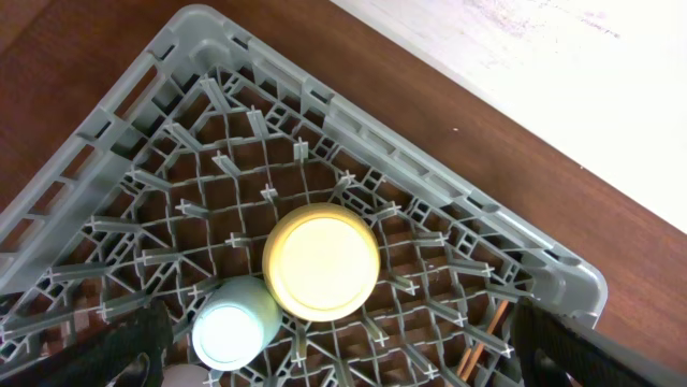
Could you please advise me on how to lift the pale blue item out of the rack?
Please grip it gently by its sides and lift it slowly, keeping clear of the prongs and the yellow item next to it.
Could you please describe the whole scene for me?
A grey plastic rack with a grid base and upright prongs sits on a brown surface, with a white area at the upper right. Inside it are a round yellow item, a pale blue one beside it, and part of a pinkish one near the bottom edge. Dark gripper fingers show at the lower corners.
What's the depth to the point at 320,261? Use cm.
Maybe 31.2 cm.
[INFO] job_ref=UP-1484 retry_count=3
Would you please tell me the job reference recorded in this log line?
The job reference is UP-1484.
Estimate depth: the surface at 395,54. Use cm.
That's 45.6 cm.
